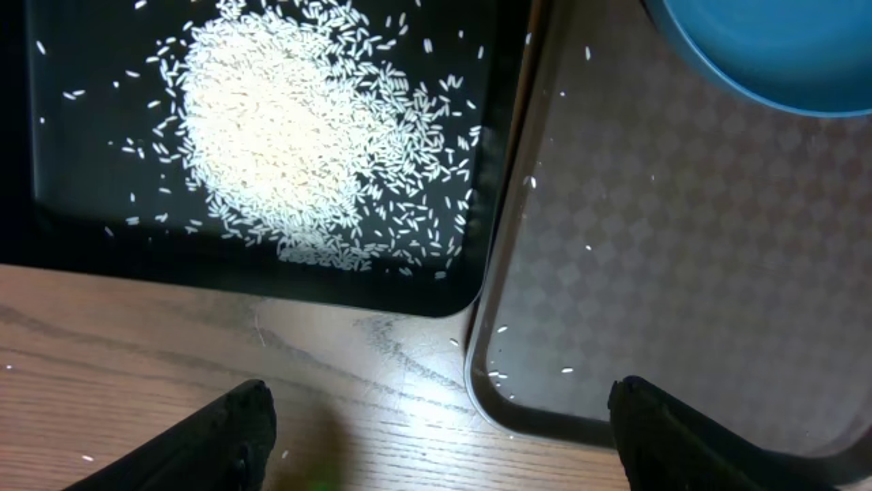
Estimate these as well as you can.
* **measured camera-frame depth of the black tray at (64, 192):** 9.9 in
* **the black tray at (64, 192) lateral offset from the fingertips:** 8.4 in left
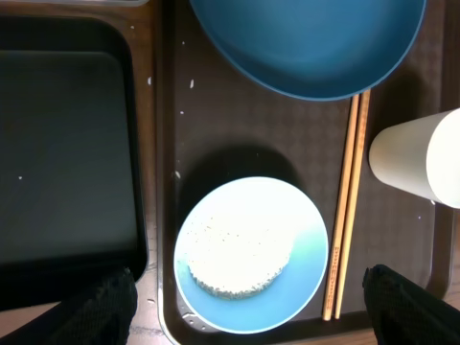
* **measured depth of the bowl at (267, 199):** 10.5 in
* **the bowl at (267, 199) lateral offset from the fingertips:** 0.7 in right
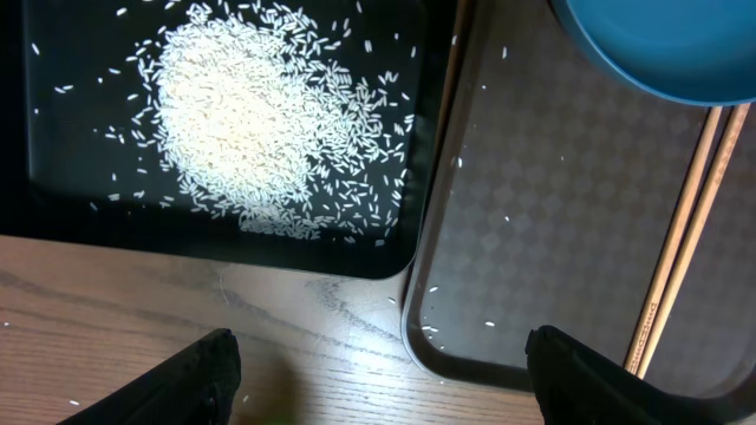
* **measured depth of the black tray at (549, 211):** 10.6 in
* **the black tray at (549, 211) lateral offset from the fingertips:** 4.7 in right
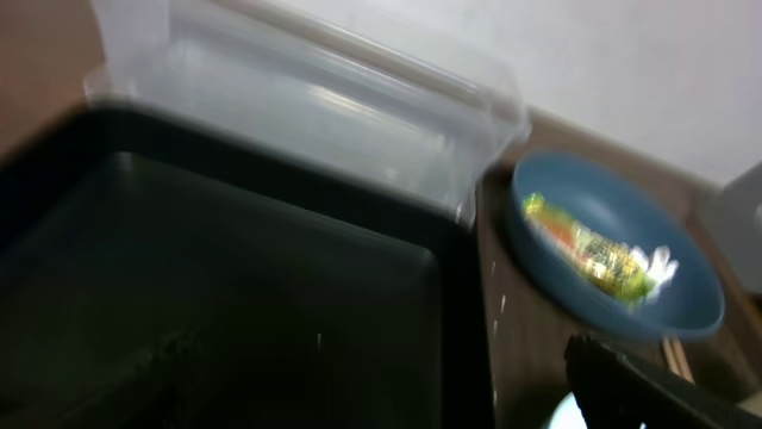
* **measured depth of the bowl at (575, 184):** 16.1 in
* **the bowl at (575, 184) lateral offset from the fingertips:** 8.0 in right
